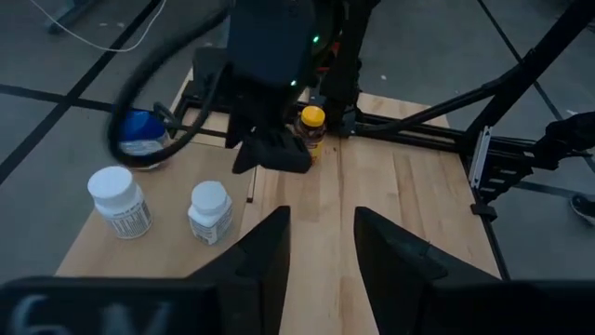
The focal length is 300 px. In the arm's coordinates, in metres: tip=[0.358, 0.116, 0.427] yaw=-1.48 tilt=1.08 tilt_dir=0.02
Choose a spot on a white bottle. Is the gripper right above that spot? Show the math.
White bottle: pixel (209, 210)
Spot straight below the gripper: below the picture
Offset right in the picture ≈ -0.088 m
Offset up in the picture ≈ 0.132 m
Picture right, in the arm's axes = (cos(yaw), sin(yaw)) = (cos(-1.48), sin(-1.48)) = (0.091, -0.996)
Picture up, in the arm's axes = (-sin(yaw), cos(yaw)) = (0.996, 0.091)
Move = offset right × picture right + offset up × picture up = -0.088 × (0.091, -0.996) + 0.132 × (0.996, 0.091) = (0.123, 0.100) m
Goal = tip + move = (0.358, 0.116) + (0.123, 0.100) = (0.481, 0.216) m
Distance to move = √(0.123² + 0.100²) = 0.159 m
Lined up (within 0.02 m)? 0.159 ≥ 0.02, so no
